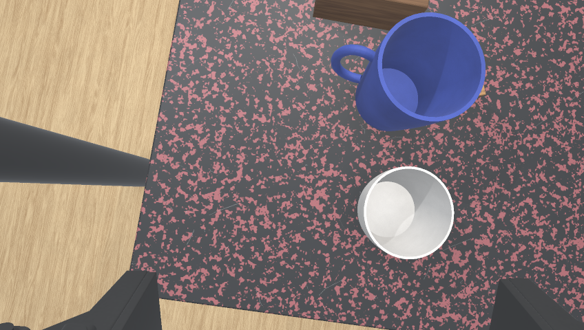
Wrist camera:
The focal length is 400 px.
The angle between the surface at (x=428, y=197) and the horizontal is 79 deg.
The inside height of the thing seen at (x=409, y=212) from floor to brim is 68 millimeters.
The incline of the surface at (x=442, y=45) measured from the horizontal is 86 deg.
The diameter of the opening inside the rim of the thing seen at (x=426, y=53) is 91 millimeters.
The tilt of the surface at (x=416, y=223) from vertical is 17 deg.
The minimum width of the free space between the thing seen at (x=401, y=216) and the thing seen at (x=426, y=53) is 39 millimeters.
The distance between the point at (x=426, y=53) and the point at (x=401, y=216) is 183 millimeters.
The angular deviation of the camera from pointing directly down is 6 deg.
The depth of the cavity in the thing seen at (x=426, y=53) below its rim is 121 millimeters.
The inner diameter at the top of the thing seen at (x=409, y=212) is 86 millimeters.
